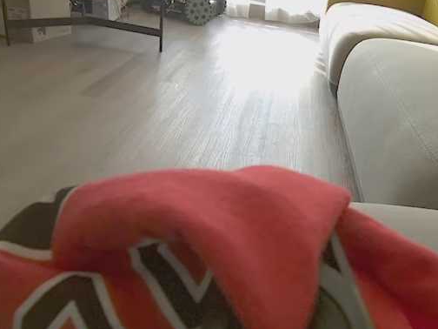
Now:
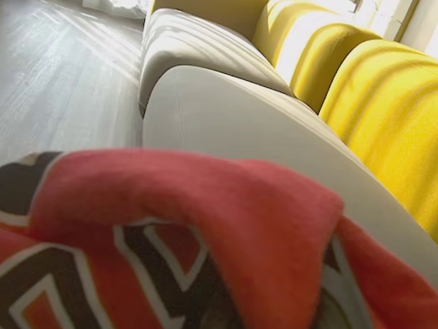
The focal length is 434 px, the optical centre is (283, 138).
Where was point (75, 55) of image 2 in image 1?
[267, 57]
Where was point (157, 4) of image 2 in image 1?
[331, 1]
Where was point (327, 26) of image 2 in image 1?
out of view
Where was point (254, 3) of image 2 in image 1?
out of view
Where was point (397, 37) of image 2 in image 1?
out of view
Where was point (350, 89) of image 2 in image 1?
out of view
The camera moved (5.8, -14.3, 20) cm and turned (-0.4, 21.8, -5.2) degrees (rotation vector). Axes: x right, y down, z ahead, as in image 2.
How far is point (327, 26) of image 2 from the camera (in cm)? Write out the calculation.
Match in image 1: out of view, so can't triangulate
Estimated depth ~ 177.4 cm
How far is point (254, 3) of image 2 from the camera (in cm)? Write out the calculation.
Match in image 1: out of view, so can't triangulate
Estimated depth ~ 263.2 cm
